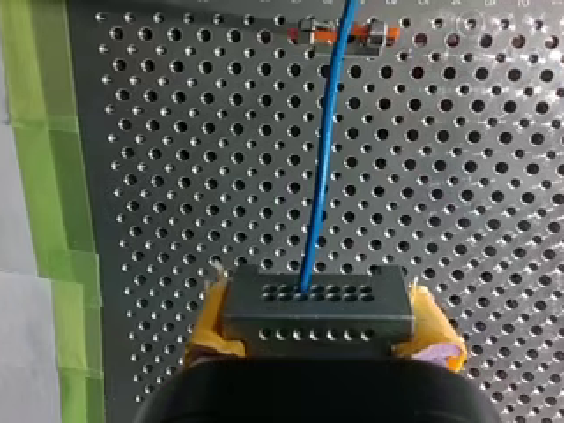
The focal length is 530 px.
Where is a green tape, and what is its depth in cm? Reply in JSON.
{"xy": [32, 18], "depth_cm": 35.8}
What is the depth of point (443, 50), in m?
0.34
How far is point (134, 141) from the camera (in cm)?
37.9
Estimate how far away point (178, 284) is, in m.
0.41
